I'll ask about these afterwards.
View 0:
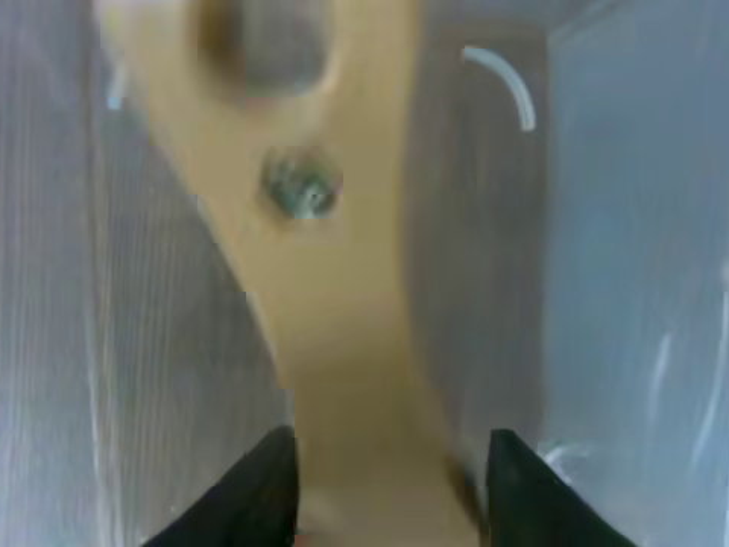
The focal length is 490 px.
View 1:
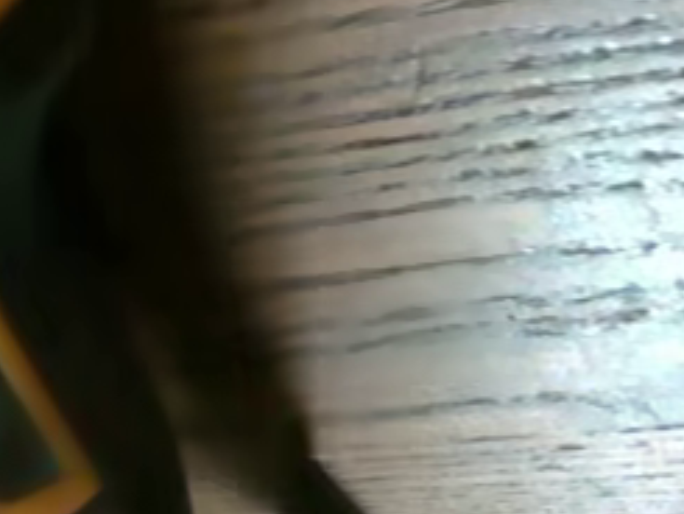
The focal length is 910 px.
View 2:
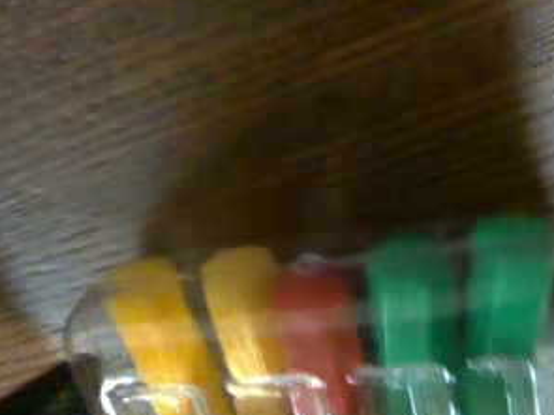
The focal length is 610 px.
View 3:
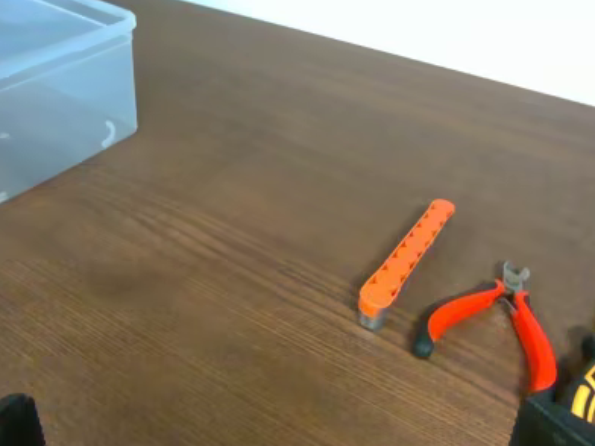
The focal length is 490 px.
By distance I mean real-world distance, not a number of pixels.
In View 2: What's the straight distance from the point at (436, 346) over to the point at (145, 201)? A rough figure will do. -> The estimated distance from the point at (145, 201) to the point at (436, 346) is 5 cm.
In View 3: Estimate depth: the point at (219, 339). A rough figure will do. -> From the look of it, the point at (219, 339) is 28 cm from the camera.
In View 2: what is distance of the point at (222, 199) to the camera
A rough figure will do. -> The camera is separated from the point at (222, 199) by 10 cm.
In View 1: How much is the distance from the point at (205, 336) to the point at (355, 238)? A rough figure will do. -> Taking depth into account, the point at (205, 336) and the point at (355, 238) are 2 cm apart.
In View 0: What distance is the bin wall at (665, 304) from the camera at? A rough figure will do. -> Looking through the camera, the bin wall at (665, 304) is about 20 cm away.
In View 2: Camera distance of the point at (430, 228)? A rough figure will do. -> From where the picture was taken, the point at (430, 228) is about 9 cm away.
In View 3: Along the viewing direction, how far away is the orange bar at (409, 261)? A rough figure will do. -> The estimated depth of the orange bar at (409, 261) from the camera is 31 cm.
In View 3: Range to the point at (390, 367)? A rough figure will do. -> From where the picture was taken, the point at (390, 367) is about 27 cm away.
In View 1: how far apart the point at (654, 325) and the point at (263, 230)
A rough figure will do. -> The point at (654, 325) and the point at (263, 230) are 4 cm apart.
